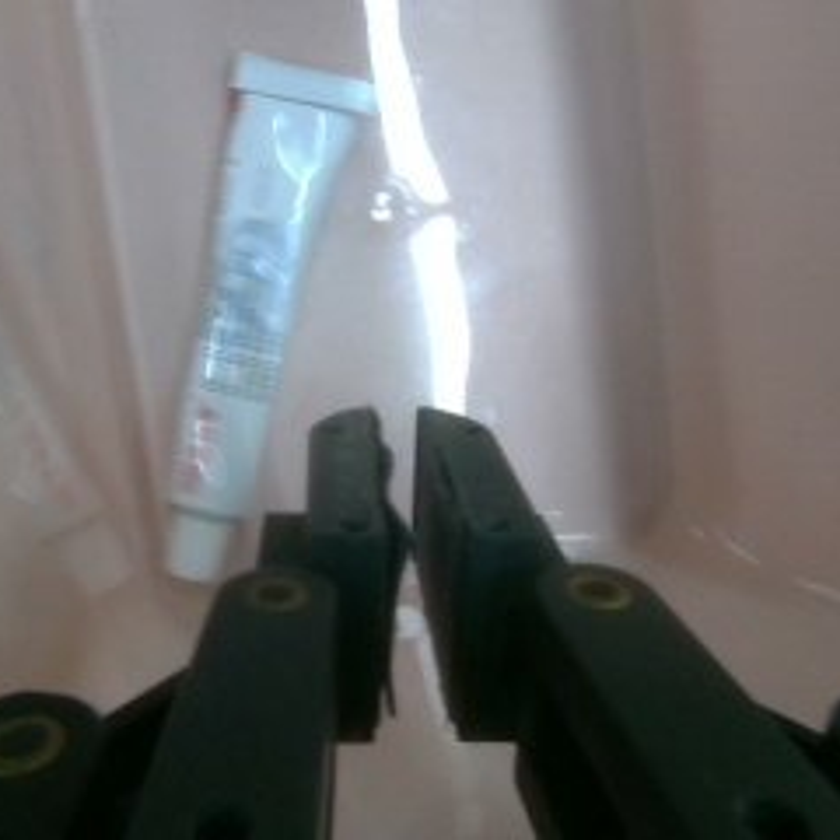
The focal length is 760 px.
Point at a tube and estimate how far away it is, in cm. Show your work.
Pixel: (260, 330)
Endpoints: (237, 515), (302, 68)
Apparent size = √((302 − 237)² + (515 − 68)²) = 452 px
Real size ≈ 11.3 cm
Depth = focal length × real size ÷ apparent size = 760 × 11.3 ÷ 452 = 19.0 cm
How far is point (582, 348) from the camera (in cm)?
21.0
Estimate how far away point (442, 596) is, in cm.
8.1
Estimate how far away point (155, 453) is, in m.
0.20
